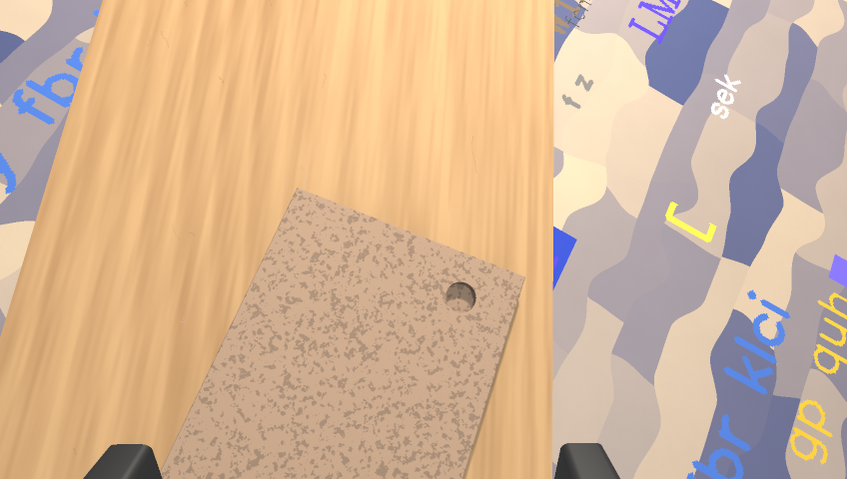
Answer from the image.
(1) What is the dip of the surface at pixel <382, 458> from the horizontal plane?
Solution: 0 deg
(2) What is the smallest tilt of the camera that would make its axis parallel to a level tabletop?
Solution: 74 deg
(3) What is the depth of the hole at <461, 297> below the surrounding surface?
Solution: 6mm
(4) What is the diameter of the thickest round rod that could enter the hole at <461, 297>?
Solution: 15mm
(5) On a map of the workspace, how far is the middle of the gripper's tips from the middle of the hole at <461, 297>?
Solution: 69mm
